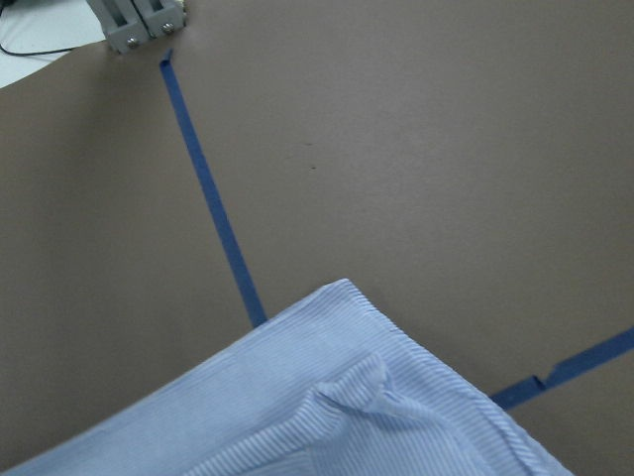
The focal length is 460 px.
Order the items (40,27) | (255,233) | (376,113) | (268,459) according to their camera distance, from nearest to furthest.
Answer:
(268,459) → (255,233) → (376,113) → (40,27)

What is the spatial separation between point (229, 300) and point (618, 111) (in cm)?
28.8

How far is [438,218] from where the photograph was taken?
29.4cm

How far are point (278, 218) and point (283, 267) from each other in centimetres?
3.6

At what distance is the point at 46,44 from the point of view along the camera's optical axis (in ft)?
1.934

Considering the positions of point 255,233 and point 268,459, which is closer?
point 268,459

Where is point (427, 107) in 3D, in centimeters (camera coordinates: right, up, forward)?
(7.9, 9.3, 33.2)

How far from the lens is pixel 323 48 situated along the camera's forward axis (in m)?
0.371

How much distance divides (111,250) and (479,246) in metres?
0.246

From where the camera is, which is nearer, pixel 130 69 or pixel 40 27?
pixel 130 69

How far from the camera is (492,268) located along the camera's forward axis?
0.275 m

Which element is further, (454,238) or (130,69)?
(130,69)

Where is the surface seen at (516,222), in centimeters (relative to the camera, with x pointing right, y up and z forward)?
(12.3, 0.9, 28.5)

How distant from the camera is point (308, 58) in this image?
369mm

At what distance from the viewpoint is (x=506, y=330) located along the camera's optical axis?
0.258 m

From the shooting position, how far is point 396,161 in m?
0.317

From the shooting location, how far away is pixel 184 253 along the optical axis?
1.014ft

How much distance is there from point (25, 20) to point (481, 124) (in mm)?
628

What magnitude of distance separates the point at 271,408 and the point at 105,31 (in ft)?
1.072

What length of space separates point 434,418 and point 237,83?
283 mm

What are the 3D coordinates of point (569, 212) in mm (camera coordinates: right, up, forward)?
(155, 15, 282)

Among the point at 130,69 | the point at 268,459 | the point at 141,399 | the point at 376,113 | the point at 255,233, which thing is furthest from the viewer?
the point at 130,69

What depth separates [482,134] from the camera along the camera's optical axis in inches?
12.42
